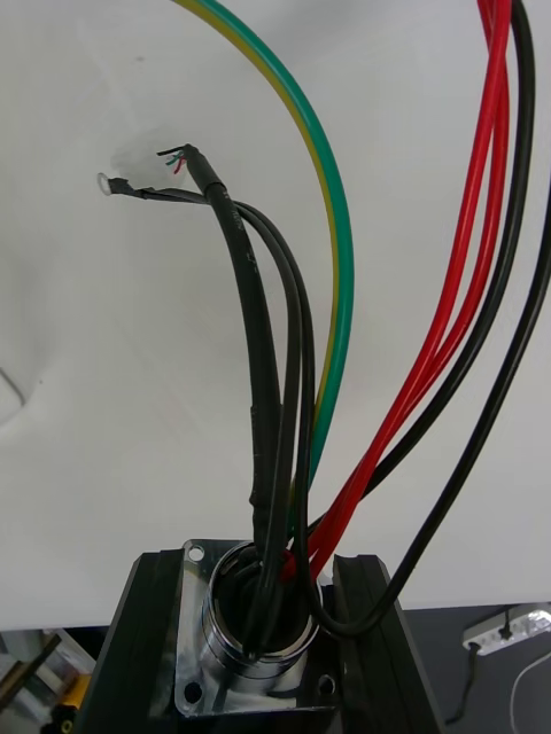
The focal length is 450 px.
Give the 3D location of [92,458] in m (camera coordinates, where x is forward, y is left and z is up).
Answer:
(0.331, 0.132, -0.069)

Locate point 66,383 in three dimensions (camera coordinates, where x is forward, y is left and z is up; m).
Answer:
(0.302, 0.139, -0.012)

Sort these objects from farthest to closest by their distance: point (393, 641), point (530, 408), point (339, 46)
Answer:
point (530, 408)
point (339, 46)
point (393, 641)

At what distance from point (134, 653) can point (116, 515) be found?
0.307 meters

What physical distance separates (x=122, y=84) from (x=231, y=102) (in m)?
0.053

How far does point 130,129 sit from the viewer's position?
20.3 cm

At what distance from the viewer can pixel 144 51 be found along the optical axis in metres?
0.185

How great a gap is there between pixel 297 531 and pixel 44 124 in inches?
9.16

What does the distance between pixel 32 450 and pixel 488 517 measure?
1.073 feet

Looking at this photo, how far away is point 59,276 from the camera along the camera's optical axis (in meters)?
0.260

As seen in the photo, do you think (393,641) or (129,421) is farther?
(129,421)

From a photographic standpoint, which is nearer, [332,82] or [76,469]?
[332,82]

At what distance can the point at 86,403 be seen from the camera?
11.96 inches

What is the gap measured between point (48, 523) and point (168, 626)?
38.7 centimetres

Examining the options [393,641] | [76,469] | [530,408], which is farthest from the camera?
[76,469]

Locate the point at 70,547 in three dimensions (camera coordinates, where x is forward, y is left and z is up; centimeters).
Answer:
(41.0, 18.4, -16.8)

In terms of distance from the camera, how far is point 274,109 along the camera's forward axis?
17.6cm

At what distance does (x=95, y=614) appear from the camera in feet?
1.504

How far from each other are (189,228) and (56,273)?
0.098 m

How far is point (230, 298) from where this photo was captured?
0.737ft

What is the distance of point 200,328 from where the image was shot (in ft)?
0.787

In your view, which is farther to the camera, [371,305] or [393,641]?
[371,305]

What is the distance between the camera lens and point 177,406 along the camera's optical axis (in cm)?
27.3
